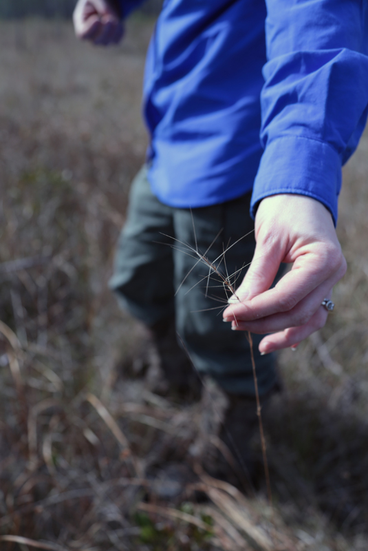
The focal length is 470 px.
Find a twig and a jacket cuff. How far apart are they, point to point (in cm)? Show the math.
Twig: pixel (233, 291), depth: about 53.4 cm
Jacket cuff: pixel (299, 171), depth: about 55.5 cm
Difference across the image: about 16.2 cm
Depth difference = 55.5 - 53.4 = 2.1 cm
Distance = sqrt(difference across the image^2 + depth difference^2) = sqrt(16.2^2 + 2.1^2) = 16.3 cm
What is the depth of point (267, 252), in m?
0.540
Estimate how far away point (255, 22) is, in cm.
73.8
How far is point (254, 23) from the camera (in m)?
0.738
